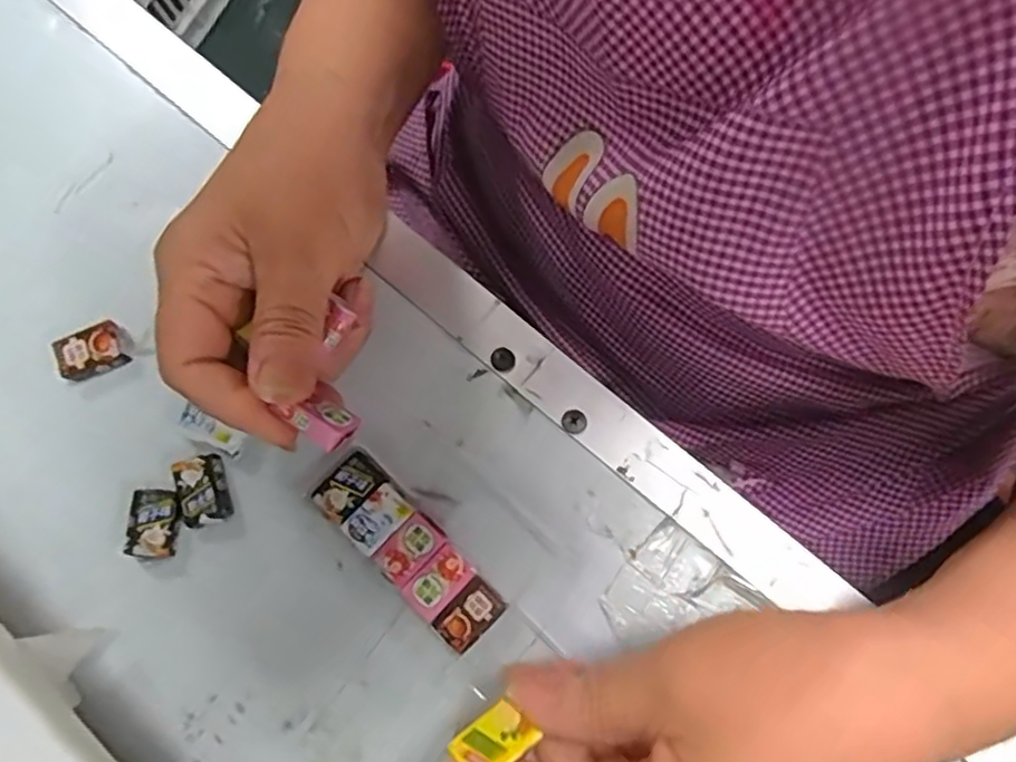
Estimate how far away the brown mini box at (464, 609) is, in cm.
25.6
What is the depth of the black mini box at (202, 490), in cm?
26.4
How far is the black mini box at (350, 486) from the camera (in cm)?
26.4
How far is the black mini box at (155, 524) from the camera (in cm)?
26.1
